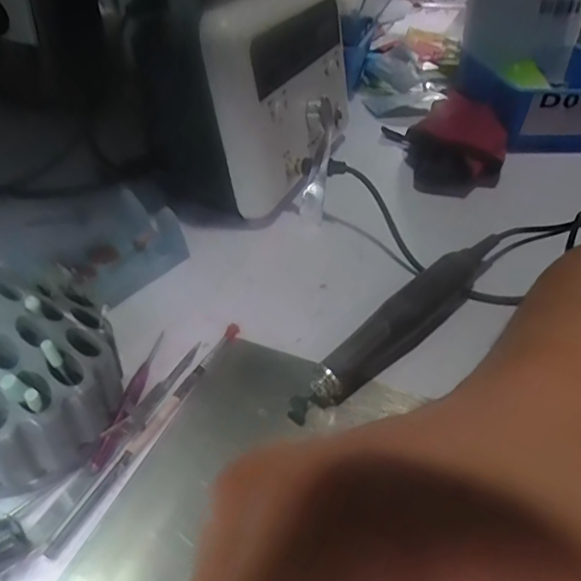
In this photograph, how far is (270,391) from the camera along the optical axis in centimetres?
30.0

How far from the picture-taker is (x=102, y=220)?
1.347 ft

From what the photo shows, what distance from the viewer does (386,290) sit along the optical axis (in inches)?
14.55

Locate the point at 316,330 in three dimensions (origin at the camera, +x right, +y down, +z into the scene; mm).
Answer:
(17, 26, 344)

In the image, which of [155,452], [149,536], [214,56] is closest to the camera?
[149,536]

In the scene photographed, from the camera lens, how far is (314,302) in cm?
36.7

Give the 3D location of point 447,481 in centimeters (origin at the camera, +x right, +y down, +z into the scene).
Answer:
(2.4, 2.9, 8.2)

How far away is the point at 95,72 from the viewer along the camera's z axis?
2.133 ft

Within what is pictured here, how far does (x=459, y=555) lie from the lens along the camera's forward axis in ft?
0.243

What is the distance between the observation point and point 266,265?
398 millimetres

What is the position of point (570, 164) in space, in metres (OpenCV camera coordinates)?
(0.309, -0.139, 0.587)

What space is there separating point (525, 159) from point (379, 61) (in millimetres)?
281

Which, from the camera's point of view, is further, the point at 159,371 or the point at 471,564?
the point at 159,371

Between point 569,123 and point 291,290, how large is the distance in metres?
0.405

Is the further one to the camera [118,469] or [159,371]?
[159,371]

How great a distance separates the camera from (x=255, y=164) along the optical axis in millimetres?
416

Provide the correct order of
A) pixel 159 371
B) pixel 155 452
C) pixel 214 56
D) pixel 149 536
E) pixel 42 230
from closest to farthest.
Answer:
pixel 149 536, pixel 155 452, pixel 159 371, pixel 214 56, pixel 42 230

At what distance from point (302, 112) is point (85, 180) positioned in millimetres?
196

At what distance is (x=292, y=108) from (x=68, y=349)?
287 millimetres

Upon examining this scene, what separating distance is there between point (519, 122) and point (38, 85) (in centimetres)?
55.2

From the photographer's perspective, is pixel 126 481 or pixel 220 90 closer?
pixel 126 481

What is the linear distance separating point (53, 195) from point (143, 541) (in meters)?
0.318

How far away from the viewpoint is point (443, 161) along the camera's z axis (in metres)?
0.510
